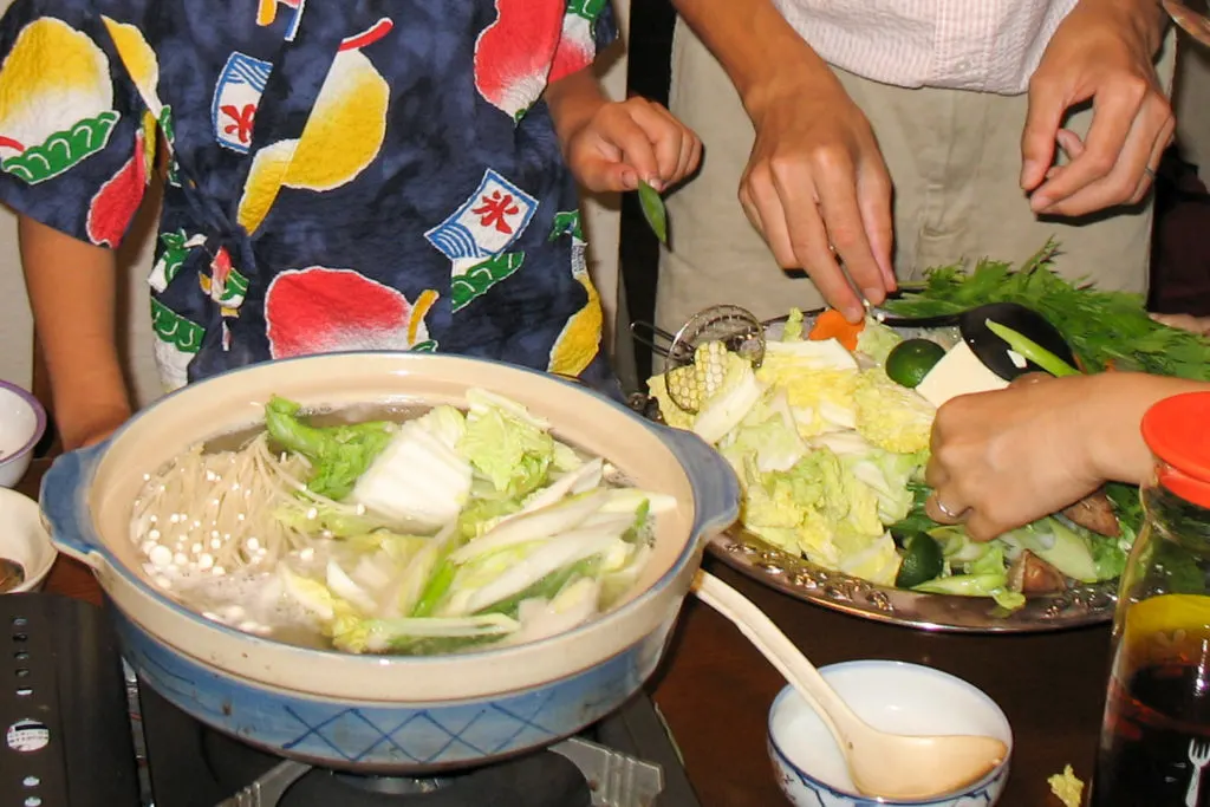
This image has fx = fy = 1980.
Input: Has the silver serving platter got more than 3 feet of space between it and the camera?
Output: yes
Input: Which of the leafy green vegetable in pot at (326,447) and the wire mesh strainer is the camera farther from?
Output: the wire mesh strainer
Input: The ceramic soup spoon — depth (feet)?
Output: ~3.3 feet
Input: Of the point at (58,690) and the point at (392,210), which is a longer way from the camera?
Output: the point at (392,210)
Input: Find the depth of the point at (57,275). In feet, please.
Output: ~4.5 feet
